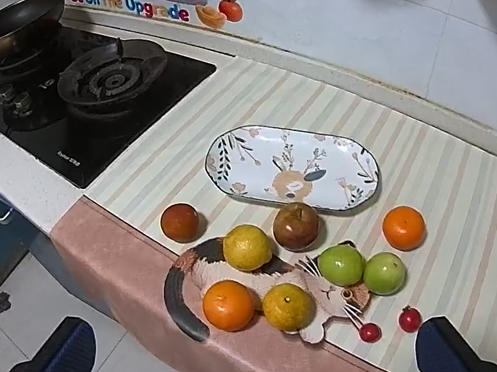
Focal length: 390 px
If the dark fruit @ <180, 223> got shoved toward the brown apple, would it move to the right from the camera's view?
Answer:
yes
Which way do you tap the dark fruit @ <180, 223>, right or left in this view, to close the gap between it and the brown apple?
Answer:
right
